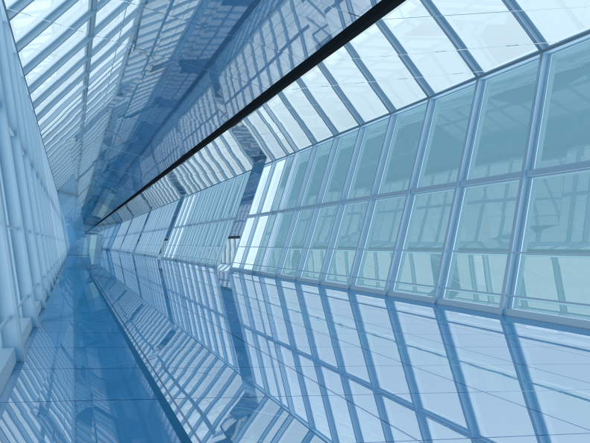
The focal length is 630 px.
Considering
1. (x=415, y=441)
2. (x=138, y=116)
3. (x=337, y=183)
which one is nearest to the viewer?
(x=415, y=441)

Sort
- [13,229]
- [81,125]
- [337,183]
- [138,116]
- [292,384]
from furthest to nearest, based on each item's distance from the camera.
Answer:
1. [337,183]
2. [81,125]
3. [138,116]
4. [13,229]
5. [292,384]

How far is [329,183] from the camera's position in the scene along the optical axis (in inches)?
1559

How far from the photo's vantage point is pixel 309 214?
39.5m

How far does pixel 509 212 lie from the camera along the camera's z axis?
140 ft

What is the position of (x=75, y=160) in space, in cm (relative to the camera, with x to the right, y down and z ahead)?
(-945, -254, 2718)

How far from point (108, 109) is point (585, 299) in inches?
1507

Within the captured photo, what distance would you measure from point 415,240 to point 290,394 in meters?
34.8

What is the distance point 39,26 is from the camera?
33.6ft

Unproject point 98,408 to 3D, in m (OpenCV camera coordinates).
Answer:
(-1.04, 0.94, 3.65)

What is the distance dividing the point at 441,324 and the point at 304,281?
1085 cm

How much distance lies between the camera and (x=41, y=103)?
55.0 feet

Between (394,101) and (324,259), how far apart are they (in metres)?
5.43

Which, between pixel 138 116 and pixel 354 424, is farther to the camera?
pixel 138 116

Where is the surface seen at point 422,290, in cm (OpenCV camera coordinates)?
(708, 359, 3815)

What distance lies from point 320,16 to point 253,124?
7.57 metres

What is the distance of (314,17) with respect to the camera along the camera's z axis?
301 inches

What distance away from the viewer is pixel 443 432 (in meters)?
3.54

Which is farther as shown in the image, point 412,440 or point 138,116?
point 138,116

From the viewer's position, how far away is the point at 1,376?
396cm

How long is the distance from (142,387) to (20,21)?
8265 mm

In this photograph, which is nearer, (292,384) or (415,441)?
(415,441)

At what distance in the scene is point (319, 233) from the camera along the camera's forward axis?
38189 millimetres
